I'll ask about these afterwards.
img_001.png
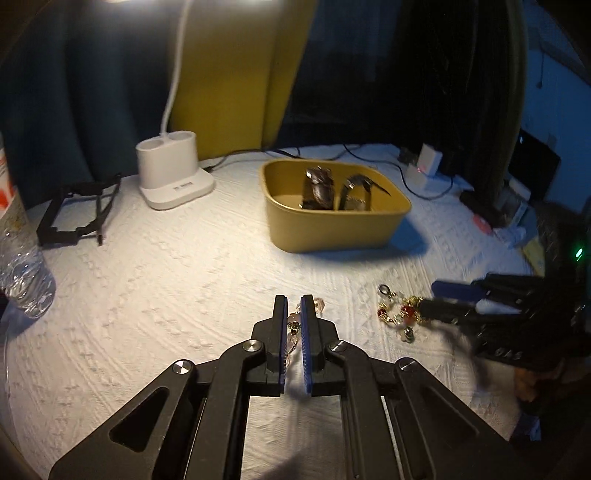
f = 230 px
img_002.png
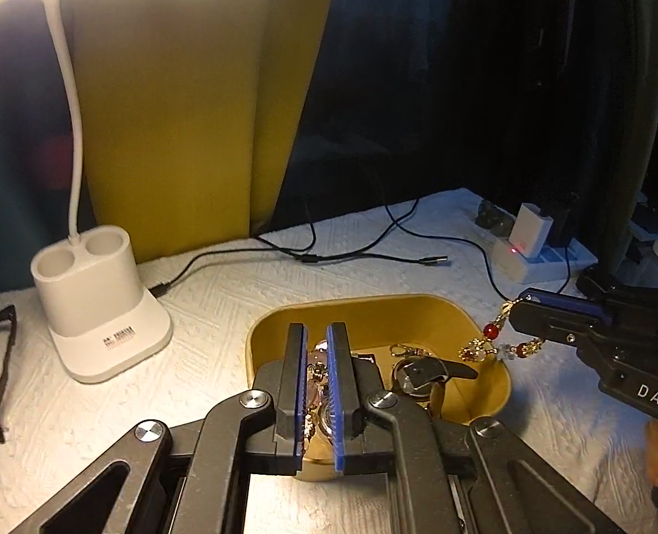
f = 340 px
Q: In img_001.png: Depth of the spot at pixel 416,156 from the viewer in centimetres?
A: 48.1
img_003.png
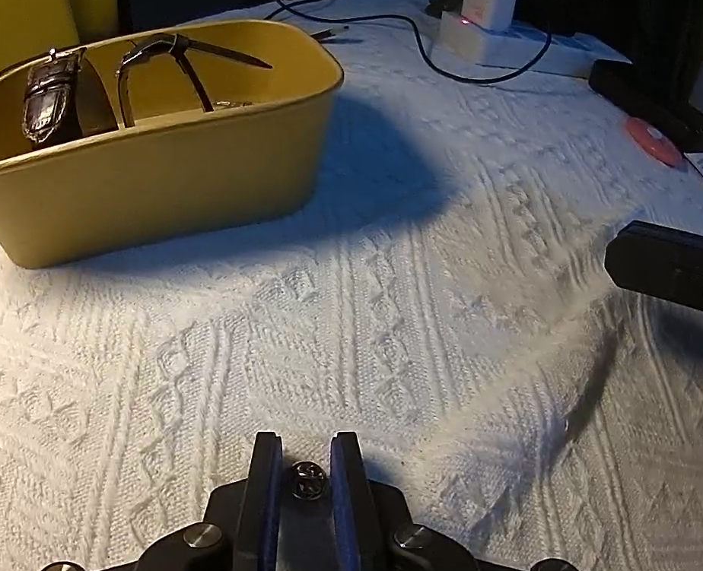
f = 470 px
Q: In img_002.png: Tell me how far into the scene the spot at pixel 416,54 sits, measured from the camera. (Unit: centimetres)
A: 47.6
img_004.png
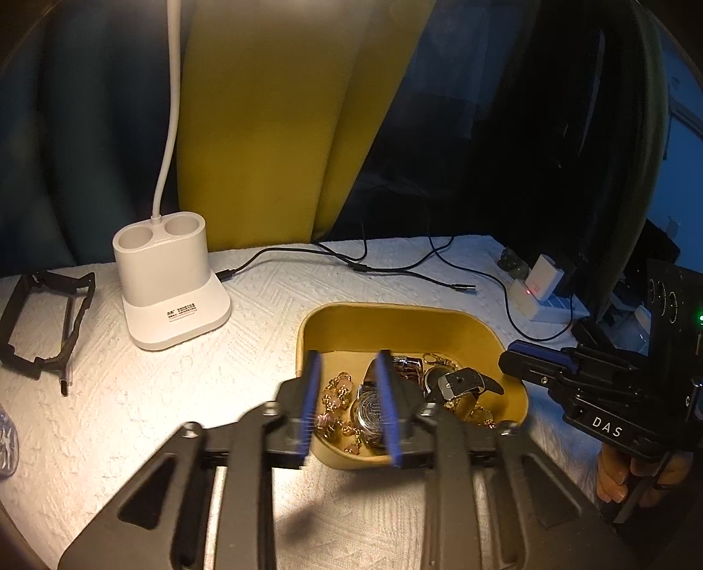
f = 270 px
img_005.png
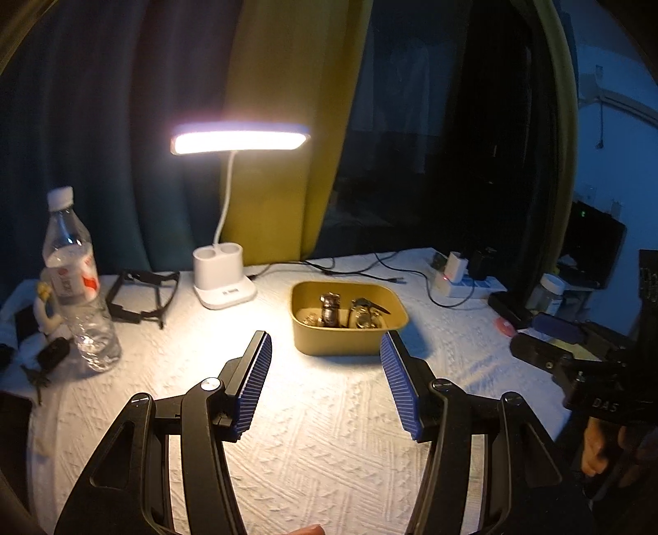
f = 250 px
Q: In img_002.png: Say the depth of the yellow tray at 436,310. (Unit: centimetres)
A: 26.3
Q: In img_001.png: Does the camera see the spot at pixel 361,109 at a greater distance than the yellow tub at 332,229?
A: Yes
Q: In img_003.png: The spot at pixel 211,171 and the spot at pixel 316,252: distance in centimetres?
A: 5.0
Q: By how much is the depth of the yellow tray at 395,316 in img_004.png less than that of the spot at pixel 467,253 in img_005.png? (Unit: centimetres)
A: 28.9
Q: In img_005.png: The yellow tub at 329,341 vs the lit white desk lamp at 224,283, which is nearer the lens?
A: yellow tub
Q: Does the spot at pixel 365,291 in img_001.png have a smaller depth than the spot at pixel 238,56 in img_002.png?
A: Yes
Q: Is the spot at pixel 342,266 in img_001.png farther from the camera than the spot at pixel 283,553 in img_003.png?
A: Yes
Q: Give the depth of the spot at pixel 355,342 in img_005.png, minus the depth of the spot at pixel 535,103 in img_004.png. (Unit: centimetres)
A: -24.8
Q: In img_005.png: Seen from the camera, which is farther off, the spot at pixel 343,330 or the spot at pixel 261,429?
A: spot at pixel 343,330
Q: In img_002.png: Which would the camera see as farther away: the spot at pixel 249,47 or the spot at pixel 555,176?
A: spot at pixel 555,176
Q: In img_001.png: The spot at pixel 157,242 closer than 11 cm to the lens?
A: No
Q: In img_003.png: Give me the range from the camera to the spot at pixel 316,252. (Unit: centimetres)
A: 17.8
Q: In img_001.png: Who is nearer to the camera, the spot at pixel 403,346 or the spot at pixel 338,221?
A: spot at pixel 403,346
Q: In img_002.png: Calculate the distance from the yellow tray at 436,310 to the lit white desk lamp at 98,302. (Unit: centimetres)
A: 27.0
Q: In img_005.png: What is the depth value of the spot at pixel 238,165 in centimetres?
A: 40.9
